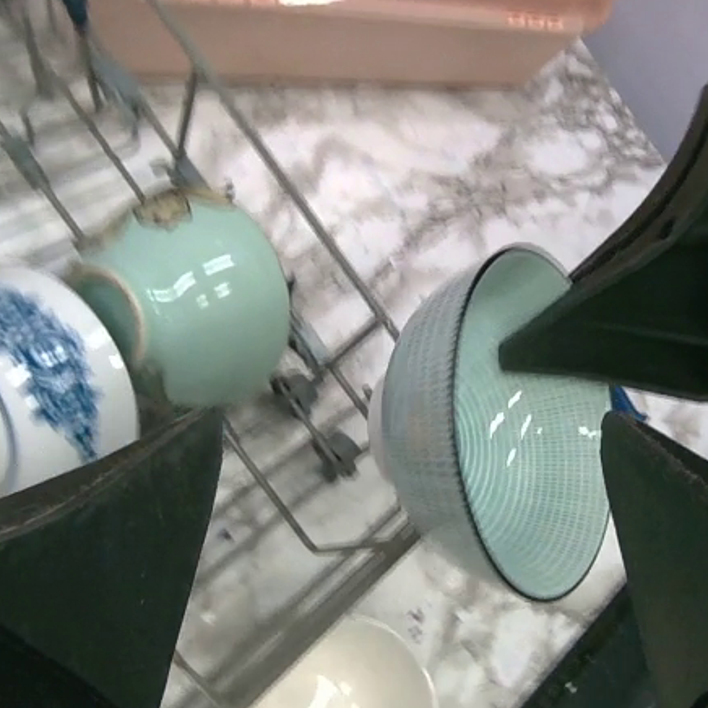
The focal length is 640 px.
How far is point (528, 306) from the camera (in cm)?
23.9
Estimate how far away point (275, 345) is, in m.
0.31
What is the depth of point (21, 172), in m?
0.40
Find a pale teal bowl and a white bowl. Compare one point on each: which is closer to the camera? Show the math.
Pale teal bowl: at (182, 278), depth ≈ 28.8 cm
White bowl: at (359, 677), depth ≈ 37.8 cm
Depths: 28.8 < 37.8
Answer: pale teal bowl
